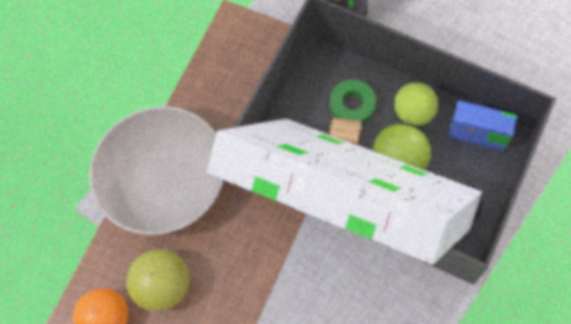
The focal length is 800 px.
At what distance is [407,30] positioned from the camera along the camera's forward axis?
1.249 metres

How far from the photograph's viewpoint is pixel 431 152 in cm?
117.9

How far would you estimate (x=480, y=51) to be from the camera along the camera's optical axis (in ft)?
4.033

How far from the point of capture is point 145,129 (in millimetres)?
1192

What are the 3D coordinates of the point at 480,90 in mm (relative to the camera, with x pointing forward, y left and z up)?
(1148, -286, 104)

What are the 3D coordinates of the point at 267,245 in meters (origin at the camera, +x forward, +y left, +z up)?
(1.156, 0.024, -0.117)

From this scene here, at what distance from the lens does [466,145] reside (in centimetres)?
117.9

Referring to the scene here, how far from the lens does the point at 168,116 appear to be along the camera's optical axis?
1.179m

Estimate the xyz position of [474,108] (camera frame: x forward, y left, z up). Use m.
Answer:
(1.124, -0.270, 0.076)

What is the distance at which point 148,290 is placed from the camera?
1.076m

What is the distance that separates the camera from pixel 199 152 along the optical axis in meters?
1.192

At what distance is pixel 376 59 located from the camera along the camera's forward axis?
122.4 cm

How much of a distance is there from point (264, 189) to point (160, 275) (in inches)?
8.22
